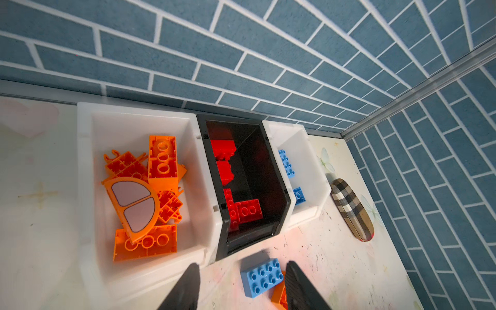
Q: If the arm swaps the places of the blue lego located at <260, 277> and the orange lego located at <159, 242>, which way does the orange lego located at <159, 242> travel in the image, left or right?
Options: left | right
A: right
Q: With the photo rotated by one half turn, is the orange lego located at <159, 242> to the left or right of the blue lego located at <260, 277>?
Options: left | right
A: right
